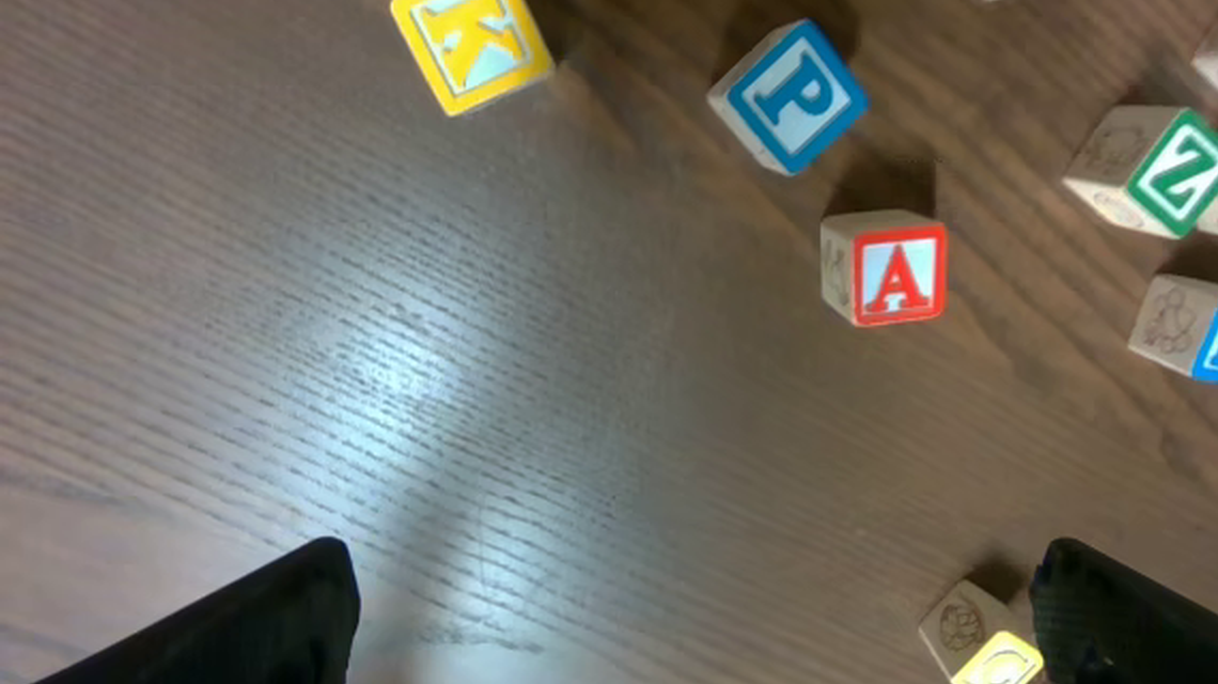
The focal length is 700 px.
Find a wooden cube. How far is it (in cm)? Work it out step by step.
Pixel: (885, 244)
Endpoints: (883, 212), (883, 323)
Size in pixels = 323 − 212 = 111 px
Physical size ≈ 3.4 cm
Distance = focal length × physical size ÷ size in pixels = 700 × 3.4 ÷ 111 = 21.4 cm
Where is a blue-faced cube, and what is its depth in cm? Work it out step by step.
Pixel: (785, 99)
Endpoints: (751, 54), (832, 142)
Size in pixels = √((832 − 751)² + (142 − 54)²) = 120 px
Physical size ≈ 3.2 cm
Distance = focal length × physical size ÷ size in pixels = 700 × 3.2 ÷ 120 = 18.7 cm
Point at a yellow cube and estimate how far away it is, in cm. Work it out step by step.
Pixel: (462, 16)
Endpoints: (417, 61), (527, 8)
Size in pixels = √((527 − 417)² + (61 − 8)²) = 122 px
Physical size ≈ 3.0 cm
Distance = focal length × physical size ÷ size in pixels = 700 × 3.0 ÷ 122 = 17.2 cm
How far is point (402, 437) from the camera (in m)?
0.233
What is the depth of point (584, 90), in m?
0.206
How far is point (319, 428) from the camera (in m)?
0.228
